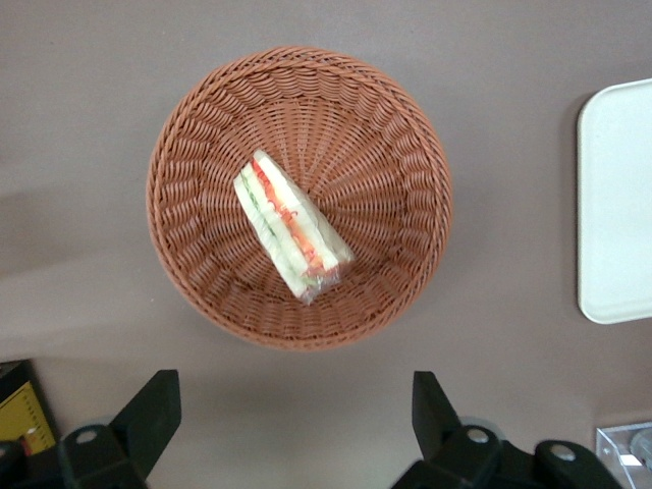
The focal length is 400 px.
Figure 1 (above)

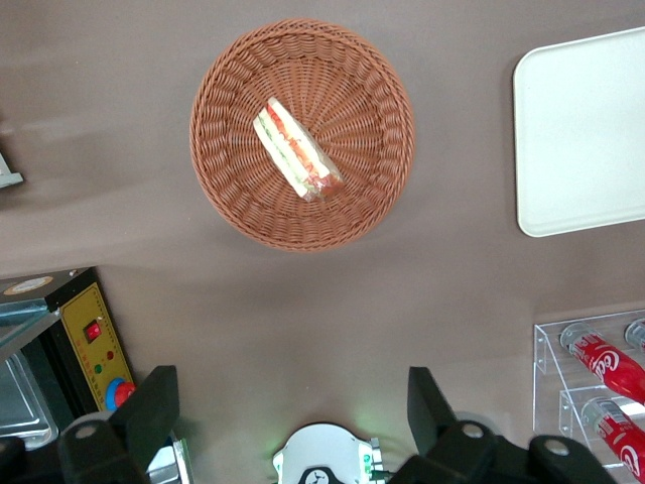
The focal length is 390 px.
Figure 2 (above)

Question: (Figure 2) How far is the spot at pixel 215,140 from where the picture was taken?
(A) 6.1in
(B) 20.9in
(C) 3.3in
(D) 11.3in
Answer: (B)

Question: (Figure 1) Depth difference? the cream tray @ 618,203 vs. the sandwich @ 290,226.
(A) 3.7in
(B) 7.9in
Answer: (A)

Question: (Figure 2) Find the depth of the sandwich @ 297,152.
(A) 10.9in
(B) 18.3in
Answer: (B)

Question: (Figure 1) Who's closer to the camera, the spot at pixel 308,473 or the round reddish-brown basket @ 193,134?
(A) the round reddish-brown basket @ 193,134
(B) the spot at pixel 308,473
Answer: (A)

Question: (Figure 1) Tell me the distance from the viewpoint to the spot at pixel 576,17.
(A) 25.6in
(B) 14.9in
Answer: (B)

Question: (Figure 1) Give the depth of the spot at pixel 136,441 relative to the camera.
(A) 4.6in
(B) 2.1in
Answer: (A)

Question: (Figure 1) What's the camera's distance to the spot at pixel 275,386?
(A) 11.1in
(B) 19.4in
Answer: (B)

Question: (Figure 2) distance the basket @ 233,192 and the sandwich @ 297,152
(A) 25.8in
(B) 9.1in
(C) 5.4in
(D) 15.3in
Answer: (C)

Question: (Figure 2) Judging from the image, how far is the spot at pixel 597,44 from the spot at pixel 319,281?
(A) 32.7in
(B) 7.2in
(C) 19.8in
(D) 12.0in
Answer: (C)

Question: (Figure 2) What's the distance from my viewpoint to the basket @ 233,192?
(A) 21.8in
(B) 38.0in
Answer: (A)

